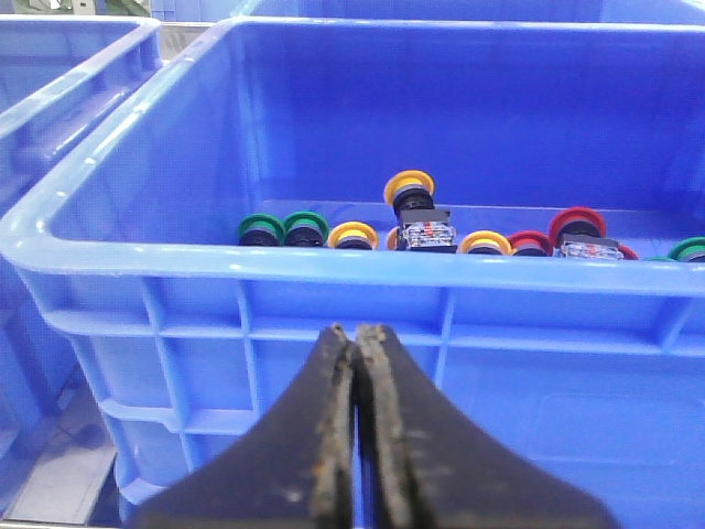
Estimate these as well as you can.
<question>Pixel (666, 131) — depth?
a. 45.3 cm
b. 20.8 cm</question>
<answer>a</answer>
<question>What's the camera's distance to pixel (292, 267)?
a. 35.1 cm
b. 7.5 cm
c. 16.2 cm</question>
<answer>c</answer>
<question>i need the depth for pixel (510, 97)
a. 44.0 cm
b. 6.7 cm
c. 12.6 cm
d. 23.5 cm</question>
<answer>a</answer>
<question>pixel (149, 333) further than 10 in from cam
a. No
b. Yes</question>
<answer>a</answer>
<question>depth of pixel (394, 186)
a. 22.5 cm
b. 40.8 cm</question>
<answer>b</answer>
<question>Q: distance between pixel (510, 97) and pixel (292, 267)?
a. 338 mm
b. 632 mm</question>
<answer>a</answer>
